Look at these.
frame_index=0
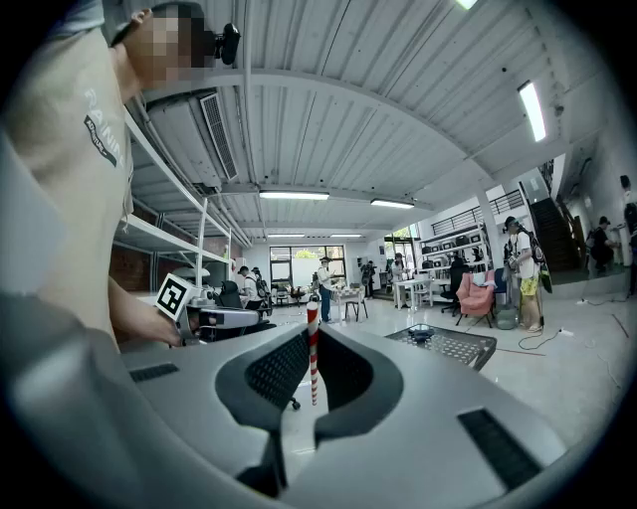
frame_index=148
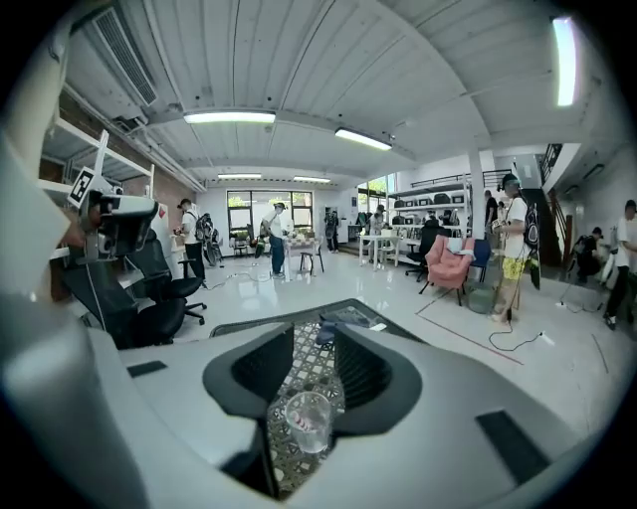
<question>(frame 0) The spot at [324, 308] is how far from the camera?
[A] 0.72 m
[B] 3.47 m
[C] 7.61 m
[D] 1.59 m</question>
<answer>[B] 3.47 m</answer>
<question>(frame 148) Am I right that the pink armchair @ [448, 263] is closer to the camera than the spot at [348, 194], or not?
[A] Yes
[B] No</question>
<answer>[A] Yes</answer>
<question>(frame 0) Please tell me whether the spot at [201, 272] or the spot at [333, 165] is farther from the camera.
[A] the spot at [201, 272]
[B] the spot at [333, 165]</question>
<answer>[B] the spot at [333, 165]</answer>
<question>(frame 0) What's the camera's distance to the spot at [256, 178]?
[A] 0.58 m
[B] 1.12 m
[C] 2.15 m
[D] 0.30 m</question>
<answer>[C] 2.15 m</answer>
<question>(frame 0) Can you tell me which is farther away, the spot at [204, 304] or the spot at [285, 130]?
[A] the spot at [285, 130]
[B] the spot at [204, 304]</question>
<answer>[A] the spot at [285, 130]</answer>
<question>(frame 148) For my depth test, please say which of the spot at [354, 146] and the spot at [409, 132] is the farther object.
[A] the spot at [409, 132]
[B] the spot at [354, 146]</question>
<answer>[B] the spot at [354, 146]</answer>
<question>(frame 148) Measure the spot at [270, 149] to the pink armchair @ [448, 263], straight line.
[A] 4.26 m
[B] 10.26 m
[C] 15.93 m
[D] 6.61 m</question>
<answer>[A] 4.26 m</answer>
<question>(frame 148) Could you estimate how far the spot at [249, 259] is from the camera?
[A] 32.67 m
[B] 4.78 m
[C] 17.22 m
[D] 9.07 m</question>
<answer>[B] 4.78 m</answer>
